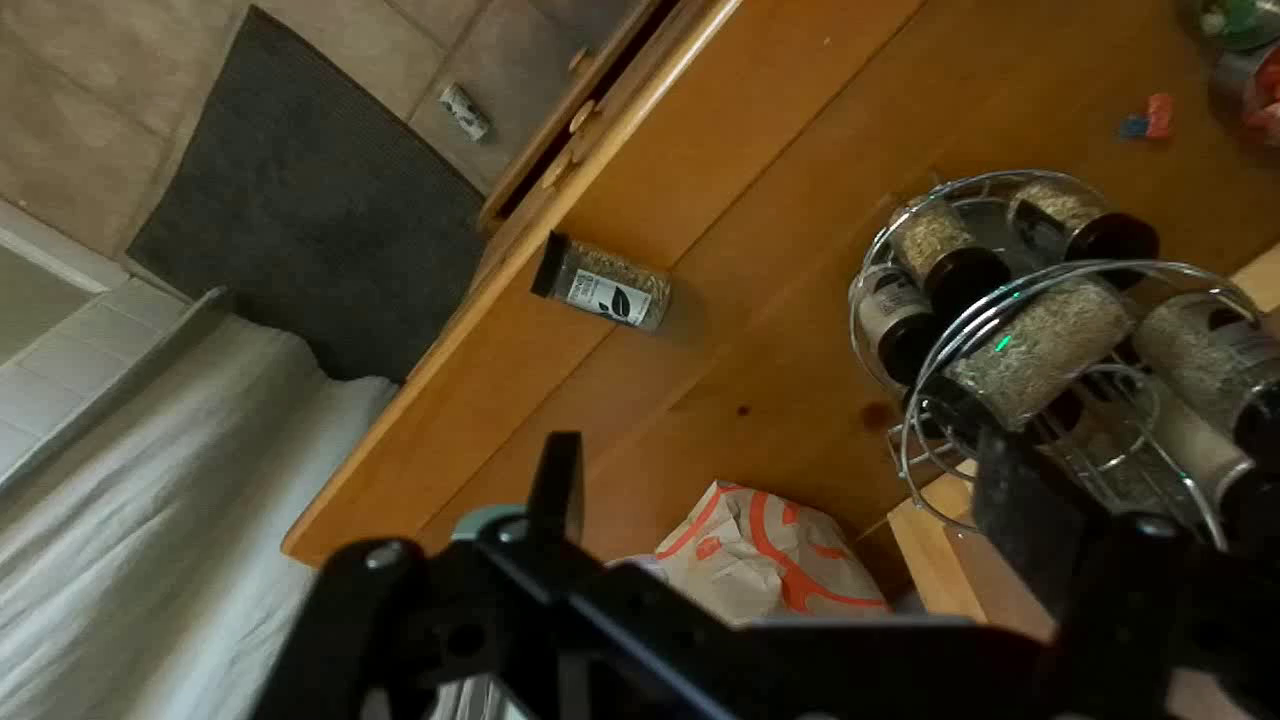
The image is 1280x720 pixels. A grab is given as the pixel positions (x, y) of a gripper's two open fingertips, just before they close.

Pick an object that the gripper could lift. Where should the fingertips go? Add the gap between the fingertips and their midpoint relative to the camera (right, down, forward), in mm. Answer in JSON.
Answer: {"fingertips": [[569, 312], [598, 215]], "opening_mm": 77, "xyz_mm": [-42, -67, 501]}

